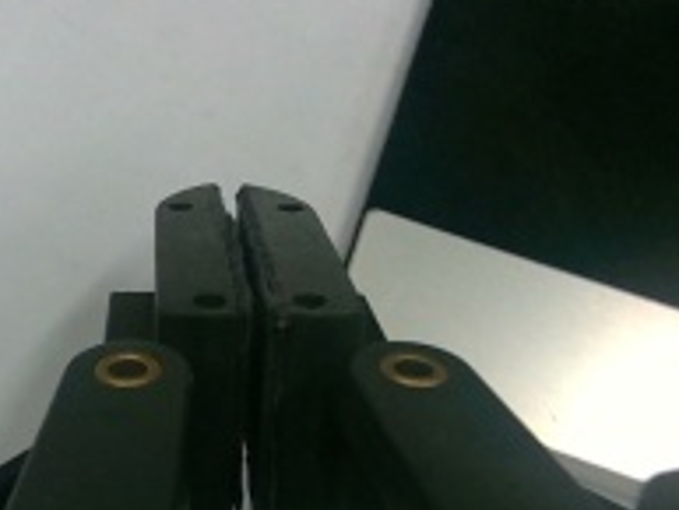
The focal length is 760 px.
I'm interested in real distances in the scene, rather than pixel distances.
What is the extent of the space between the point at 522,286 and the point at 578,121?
3.8 cm

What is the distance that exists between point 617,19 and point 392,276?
3.11 inches

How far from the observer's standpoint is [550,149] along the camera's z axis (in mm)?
145

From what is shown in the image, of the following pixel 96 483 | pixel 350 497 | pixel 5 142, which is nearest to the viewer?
pixel 96 483

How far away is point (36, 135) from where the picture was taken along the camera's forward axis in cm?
12.5

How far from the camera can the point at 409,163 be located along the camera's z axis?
13.7cm

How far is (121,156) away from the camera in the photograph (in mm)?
126

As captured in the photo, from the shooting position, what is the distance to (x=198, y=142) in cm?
13.1

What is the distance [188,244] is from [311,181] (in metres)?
0.043

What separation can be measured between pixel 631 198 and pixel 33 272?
101 mm

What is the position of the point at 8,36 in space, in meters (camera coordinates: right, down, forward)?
(-0.061, -0.041, 0.134)

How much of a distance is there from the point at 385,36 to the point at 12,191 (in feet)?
0.251

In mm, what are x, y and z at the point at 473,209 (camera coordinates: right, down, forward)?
(21, -7, 135)

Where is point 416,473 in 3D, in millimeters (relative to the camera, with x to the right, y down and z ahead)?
(6, 17, 63)

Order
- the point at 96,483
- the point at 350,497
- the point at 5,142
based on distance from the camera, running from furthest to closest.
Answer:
the point at 5,142 → the point at 350,497 → the point at 96,483

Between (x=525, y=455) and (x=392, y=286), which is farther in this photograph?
(x=392, y=286)

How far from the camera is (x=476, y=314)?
0.409 feet

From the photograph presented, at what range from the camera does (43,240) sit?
0.115 metres

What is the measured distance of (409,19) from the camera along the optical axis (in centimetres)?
15.5

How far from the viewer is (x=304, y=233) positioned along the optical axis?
97mm

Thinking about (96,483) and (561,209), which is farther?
(561,209)

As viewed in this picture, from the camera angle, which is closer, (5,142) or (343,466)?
(343,466)

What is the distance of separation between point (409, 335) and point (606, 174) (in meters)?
0.050
